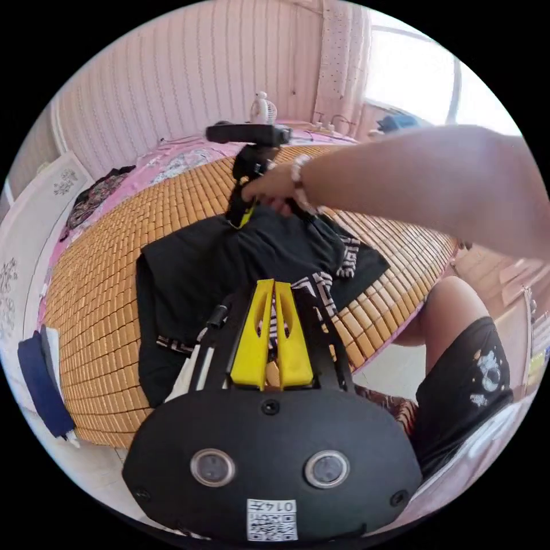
Compared with point (397, 284), is point (372, 232) closer to the camera?
(a) No
(b) Yes
a
Tell me the distance between point (397, 284) and point (285, 244).
(a) 98.0 centimeters
(b) 49.6 centimeters
(c) 25.1 centimeters
(d) 193.5 centimeters
c
How far does the camera sit from point (211, 264)?
(a) 28.7 centimeters
(b) 15.1 centimeters
a
I'd like the distance from the camera to point (201, 223).
(a) 34.7 centimeters
(b) 22.1 centimeters
a
Which of these two is further from the camera: point (315, 153), point (285, 244)?
(a) point (315, 153)
(b) point (285, 244)
a
